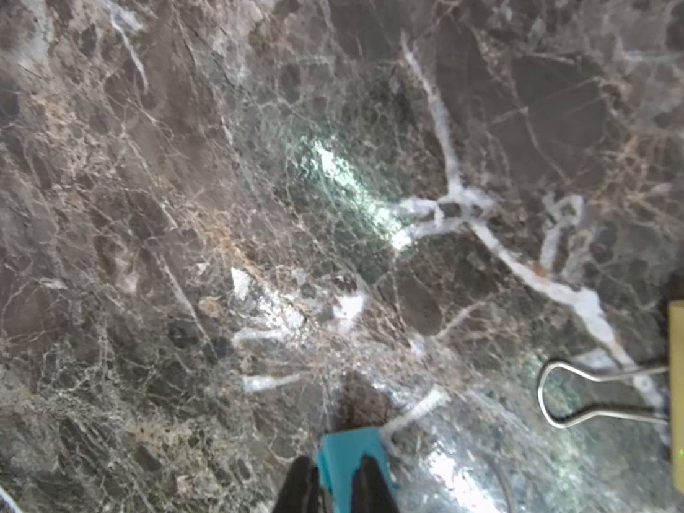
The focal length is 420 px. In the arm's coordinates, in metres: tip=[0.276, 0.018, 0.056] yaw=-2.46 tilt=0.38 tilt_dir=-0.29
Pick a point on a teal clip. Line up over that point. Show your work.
Teal clip: at (352, 443)
Where the gripper would land: (364, 380)
Error right in the image ~ -0.004 m
Error up in the image ~ -0.019 m
Image right, in the arm's axes = (cos(yaw), sin(yaw)) = (cos(-2.46), sin(-2.46)) = (-0.777, -0.630)
Image up, in the arm's axes = (-sin(yaw), cos(yaw)) = (0.630, -0.777)
Move = error right * image right + error up * image up = -0.004 * (-0.777, -0.630) + (-0.019) * (0.630, -0.777) = (-0.009, 0.017) m
New position = tip + move = (0.276, 0.018) + (-0.009, 0.017) = (0.267, 0.035) m
Length of the move = sqrt((-0.009)**2 + 0.017**2) = 0.019 m
Lined up to begin with (within 0.02 m)? 0.019 < 0.02, so yes
